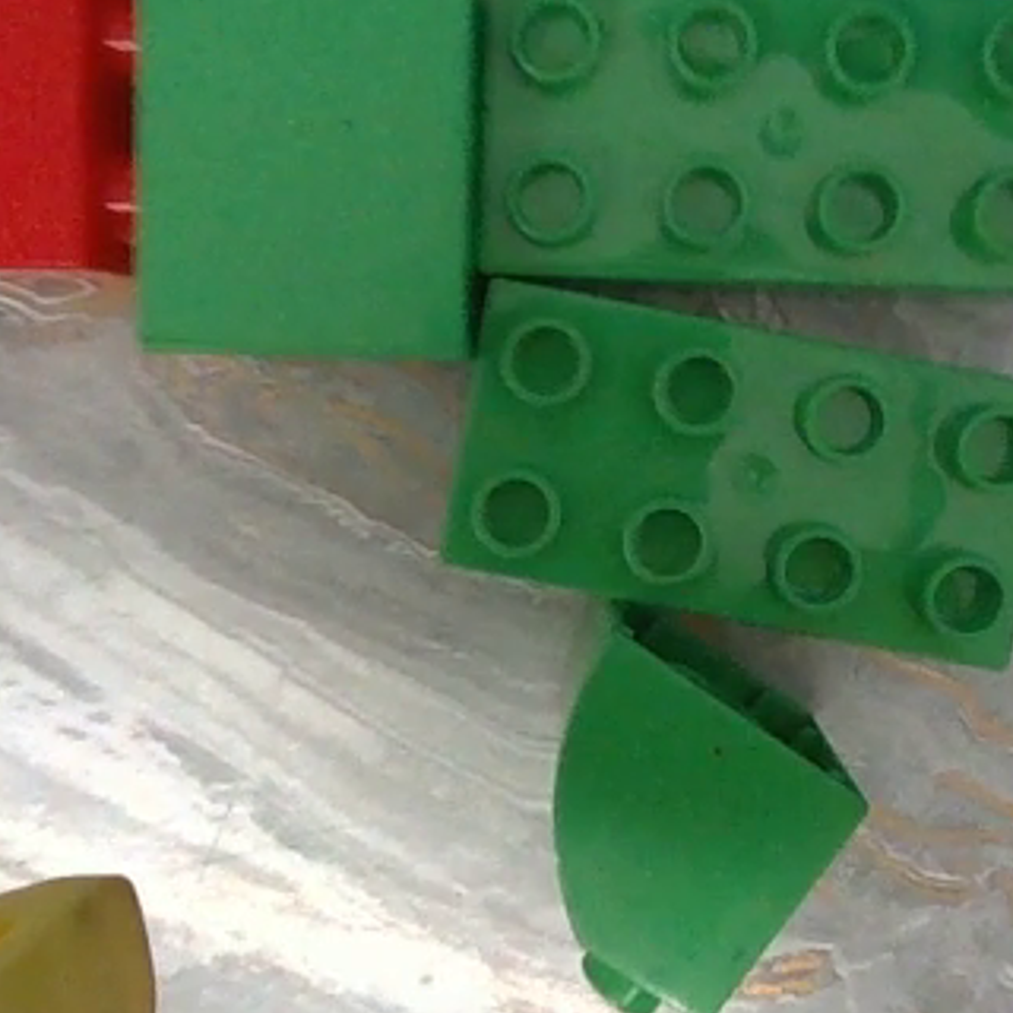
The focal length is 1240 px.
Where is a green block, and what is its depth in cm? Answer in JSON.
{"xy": [302, 153], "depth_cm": 11.7}
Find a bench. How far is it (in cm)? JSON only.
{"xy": [42, 622], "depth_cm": 15.3}
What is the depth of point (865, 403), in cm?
13.1
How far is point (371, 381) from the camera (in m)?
0.15
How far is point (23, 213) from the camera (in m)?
0.12
